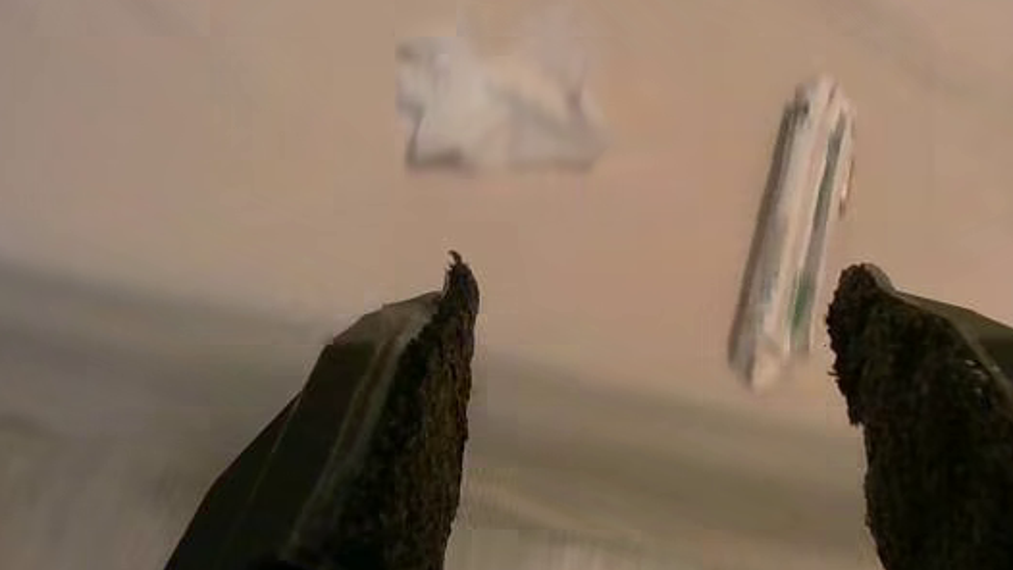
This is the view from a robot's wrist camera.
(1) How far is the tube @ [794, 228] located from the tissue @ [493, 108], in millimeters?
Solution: 129 mm
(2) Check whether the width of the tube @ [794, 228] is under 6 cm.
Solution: yes
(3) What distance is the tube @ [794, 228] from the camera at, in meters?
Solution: 0.31 m
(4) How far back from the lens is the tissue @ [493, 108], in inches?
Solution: 12 in
